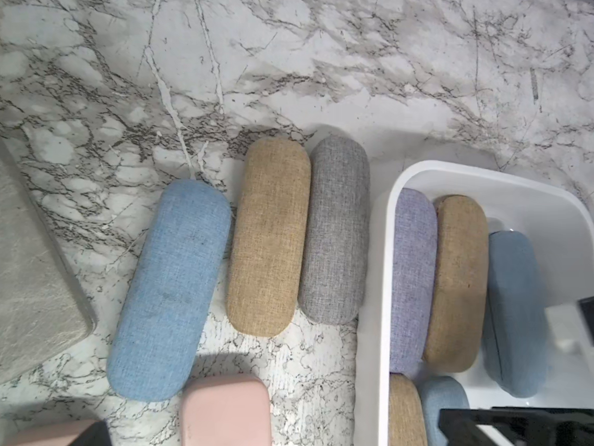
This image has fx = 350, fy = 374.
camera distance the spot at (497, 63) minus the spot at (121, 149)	17.5 centimetres.
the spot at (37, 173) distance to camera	25.4 centimetres.
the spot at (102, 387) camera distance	25.0 centimetres.
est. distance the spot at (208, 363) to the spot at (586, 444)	24.6 centimetres.
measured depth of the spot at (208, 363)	28.1 centimetres.
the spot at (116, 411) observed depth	25.1 centimetres.
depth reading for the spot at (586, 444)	19.8 centimetres.
